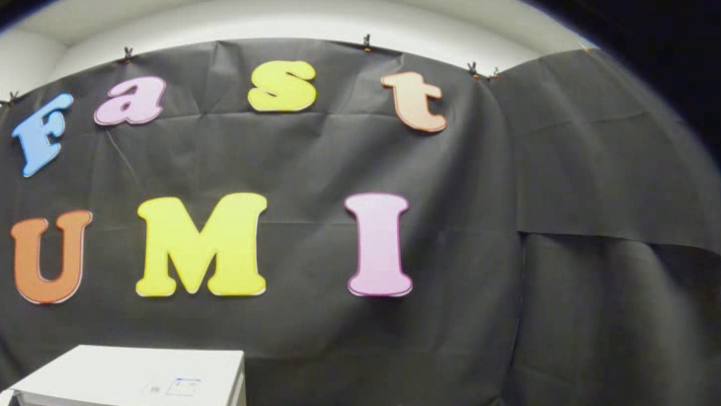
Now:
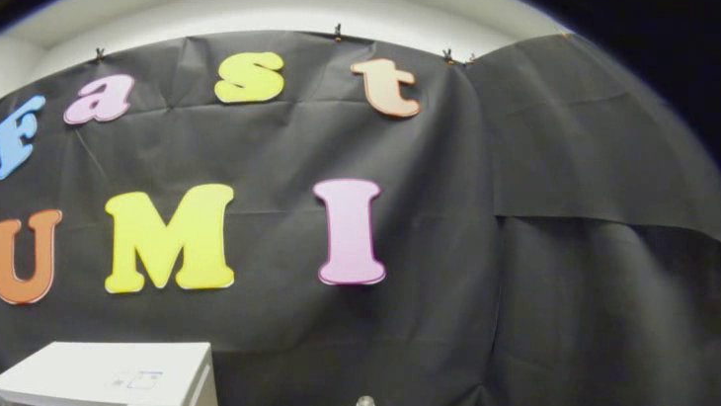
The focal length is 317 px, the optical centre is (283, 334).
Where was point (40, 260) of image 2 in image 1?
[67, 261]
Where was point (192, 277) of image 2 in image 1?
[224, 283]
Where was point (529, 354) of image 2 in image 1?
[547, 366]
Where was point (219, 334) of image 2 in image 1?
[248, 341]
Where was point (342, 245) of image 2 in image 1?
[371, 258]
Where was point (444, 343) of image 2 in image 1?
[466, 355]
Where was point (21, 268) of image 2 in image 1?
[47, 268]
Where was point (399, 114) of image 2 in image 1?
[427, 129]
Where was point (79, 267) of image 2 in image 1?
[109, 269]
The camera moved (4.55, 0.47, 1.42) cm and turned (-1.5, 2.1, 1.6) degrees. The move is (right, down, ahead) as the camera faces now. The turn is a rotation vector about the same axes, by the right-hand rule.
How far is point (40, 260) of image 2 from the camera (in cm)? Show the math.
Same point in image 1: (67, 261)
Lens distortion: too large to triangulate
Estimated depth ~ 69.2 cm
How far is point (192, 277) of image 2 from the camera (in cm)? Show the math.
Same point in image 1: (224, 283)
Lens distortion: too large to triangulate
Estimated depth ~ 77.7 cm
